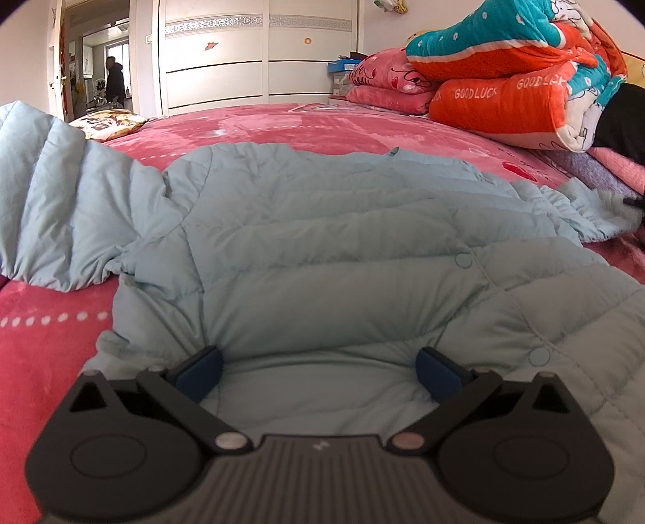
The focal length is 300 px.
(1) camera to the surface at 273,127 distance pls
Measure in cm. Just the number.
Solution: 53.9
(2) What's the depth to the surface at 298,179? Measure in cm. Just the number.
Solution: 22.9
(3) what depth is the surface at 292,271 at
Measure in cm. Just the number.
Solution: 14.6
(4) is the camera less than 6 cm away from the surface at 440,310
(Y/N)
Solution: N
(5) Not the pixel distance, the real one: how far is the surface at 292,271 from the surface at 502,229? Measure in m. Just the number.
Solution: 0.155
